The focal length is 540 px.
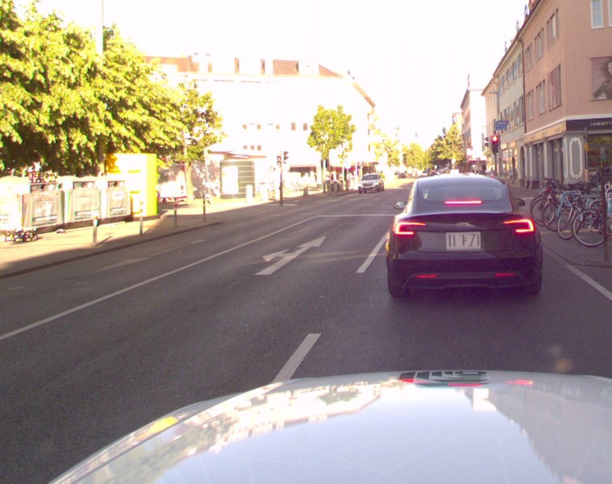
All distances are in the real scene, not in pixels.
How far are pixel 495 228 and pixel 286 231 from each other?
10253 millimetres

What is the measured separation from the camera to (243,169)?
128 feet

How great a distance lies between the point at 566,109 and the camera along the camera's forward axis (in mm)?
24373

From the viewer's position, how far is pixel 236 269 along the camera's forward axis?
958 centimetres

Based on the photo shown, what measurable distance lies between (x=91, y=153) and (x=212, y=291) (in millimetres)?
15113

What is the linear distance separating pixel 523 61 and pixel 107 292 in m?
35.2

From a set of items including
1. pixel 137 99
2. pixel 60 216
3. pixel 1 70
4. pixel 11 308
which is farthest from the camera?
pixel 137 99

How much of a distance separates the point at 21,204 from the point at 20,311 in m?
9.58

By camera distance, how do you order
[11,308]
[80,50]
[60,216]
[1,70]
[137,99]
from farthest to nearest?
[137,99], [80,50], [60,216], [1,70], [11,308]

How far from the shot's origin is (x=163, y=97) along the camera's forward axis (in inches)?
906

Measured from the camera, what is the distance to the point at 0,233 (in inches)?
665

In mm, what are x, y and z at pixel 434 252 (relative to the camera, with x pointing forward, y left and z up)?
(5662, -1397, -119)

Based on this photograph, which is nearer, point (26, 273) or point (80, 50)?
point (26, 273)

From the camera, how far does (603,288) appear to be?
6080 mm

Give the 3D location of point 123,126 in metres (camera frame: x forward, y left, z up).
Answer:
(21.71, 6.42, 4.34)

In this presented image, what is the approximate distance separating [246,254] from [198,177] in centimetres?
3380

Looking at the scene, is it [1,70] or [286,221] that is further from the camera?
[286,221]

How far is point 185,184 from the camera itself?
3829 cm

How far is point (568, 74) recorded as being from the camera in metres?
24.0

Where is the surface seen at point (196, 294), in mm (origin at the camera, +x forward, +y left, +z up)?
(7658, 1303, -622)

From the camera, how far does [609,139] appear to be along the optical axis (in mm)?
27604

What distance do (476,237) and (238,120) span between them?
79.5m

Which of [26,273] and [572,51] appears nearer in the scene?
[26,273]
